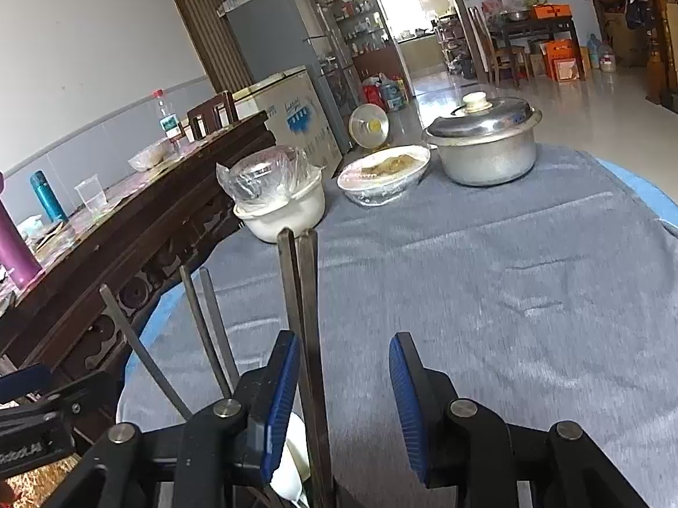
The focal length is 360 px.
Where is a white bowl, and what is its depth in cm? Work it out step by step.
Location: (303, 211)
Endpoints: (247, 227), (324, 196)
Size in the image = √((324 − 247)² + (227 − 196)²) = 83 px
Real size ≈ 15.2 cm
Depth = focal length × real size ÷ size in the image = 360 × 15.2 ÷ 83 = 65.9 cm
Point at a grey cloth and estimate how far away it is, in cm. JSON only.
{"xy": [545, 289], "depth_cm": 33.4}
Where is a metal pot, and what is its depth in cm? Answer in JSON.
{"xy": [484, 142], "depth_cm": 49.6}
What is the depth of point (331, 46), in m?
3.248
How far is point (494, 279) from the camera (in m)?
0.379
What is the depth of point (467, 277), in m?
0.400
